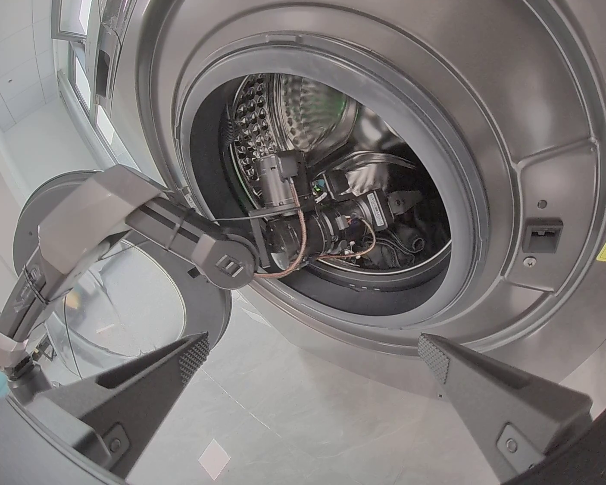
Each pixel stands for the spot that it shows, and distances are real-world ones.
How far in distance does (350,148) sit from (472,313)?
1.232ft

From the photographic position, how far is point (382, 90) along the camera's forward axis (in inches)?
3.36

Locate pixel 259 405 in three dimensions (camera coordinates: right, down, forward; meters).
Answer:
(-0.121, 0.455, 0.548)

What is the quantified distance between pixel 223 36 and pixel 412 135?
5.20 inches

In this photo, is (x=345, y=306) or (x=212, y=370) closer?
(x=345, y=306)

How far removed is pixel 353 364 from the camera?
0.449 meters

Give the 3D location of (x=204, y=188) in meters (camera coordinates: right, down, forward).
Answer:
(-0.128, -0.068, 0.271)

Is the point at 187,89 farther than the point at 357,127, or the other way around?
the point at 357,127

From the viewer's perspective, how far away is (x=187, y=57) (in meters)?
0.128

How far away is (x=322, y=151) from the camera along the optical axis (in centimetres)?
48.2

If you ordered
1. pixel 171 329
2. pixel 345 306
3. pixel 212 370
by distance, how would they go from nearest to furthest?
pixel 345 306 → pixel 171 329 → pixel 212 370

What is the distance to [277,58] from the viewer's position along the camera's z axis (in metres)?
0.096

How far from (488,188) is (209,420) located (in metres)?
0.827

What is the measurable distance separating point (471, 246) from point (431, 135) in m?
0.073

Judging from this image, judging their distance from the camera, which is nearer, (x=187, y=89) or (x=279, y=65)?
(x=279, y=65)

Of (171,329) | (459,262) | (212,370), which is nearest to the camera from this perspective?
(459,262)

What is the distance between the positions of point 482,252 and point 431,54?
11.4cm

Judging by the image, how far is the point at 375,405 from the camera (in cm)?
43.5

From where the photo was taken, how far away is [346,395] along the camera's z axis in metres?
0.480

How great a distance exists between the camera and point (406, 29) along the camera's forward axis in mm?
63

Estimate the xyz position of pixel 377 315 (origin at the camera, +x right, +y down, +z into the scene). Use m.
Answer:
(0.088, 0.088, 0.255)

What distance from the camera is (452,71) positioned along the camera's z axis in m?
0.067

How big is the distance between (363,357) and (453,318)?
0.234 meters
